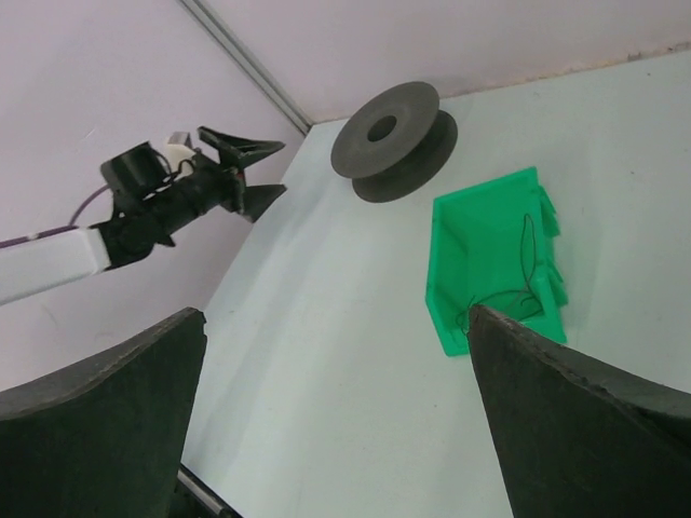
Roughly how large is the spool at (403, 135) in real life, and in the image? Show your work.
True size: about 17.0 cm
Opposite edges: (352, 183), (439, 103)
Size in the image = sqrt((439 - 352)^2 + (183 - 103)^2) = 118 px
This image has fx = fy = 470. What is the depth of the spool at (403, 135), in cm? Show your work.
Distance = focal length * true size / size in the image = 470 * 17.0 / 118 = 67.7 cm
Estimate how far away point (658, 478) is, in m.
0.061
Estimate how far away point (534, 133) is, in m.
0.618
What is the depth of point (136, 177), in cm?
57.1
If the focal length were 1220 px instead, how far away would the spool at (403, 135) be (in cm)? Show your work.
Distance = focal length * true size / size in the image = 1220 * 17.0 / 118 = 175.8 cm
